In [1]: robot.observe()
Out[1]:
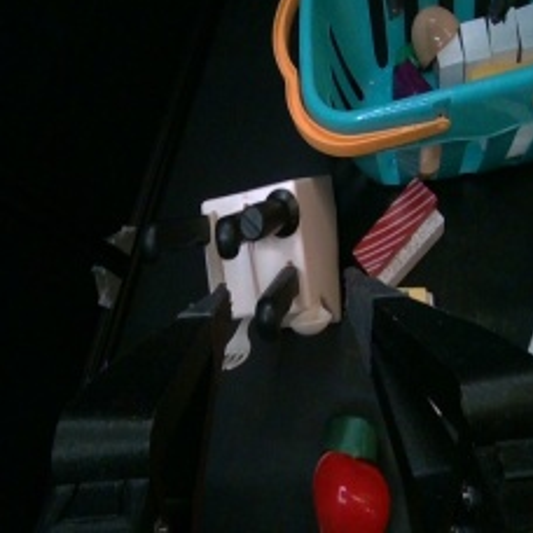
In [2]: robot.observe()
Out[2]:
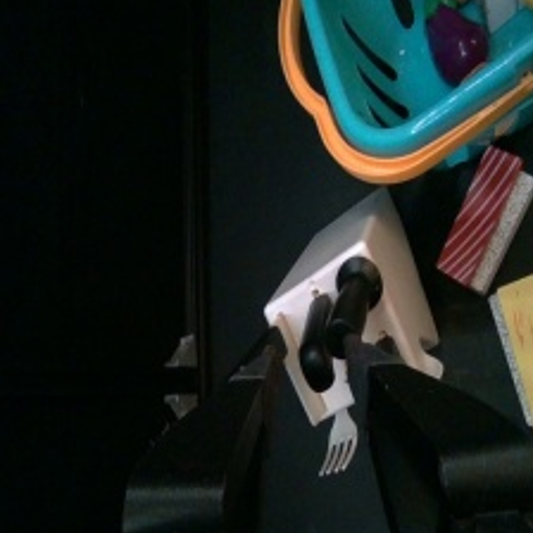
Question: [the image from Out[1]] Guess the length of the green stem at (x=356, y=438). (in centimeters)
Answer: 3.7 cm

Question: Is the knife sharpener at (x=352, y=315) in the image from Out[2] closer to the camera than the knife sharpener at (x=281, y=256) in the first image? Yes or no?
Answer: Yes

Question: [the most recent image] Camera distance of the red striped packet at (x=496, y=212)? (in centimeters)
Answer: 26.0 cm

